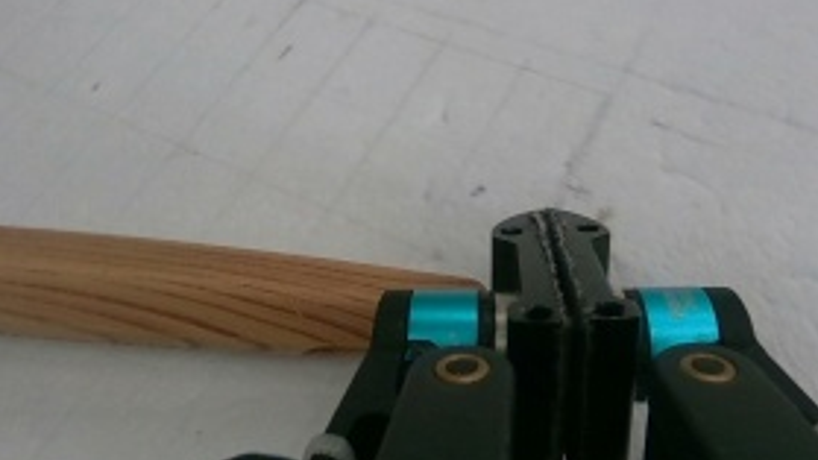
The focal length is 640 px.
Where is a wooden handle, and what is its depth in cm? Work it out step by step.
Pixel: (121, 288)
Endpoints: (160, 345), (169, 242)
Apparent size = √((169 − 160)² + (345 − 242)²) = 103 px
Physical size ≈ 1.8 cm
Depth = focal length × physical size / apparent size = 640 × 1.8 / 103 = 11.2 cm
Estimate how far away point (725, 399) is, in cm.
6.4
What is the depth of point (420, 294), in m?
0.085
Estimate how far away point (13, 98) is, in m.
0.145
